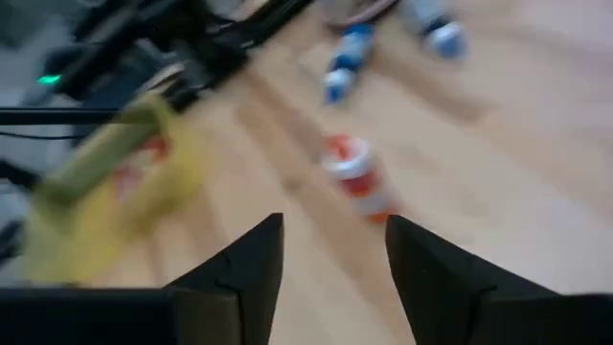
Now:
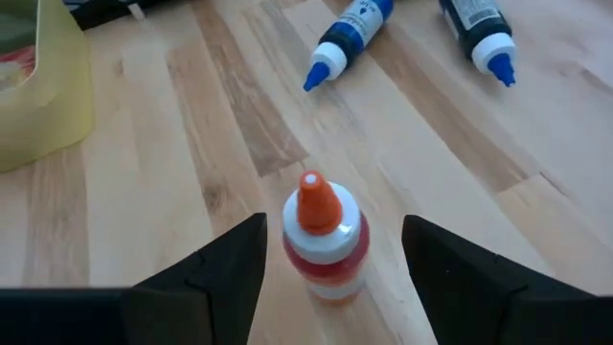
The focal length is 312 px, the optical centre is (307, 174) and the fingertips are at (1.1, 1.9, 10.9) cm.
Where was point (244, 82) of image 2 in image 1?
[291, 114]
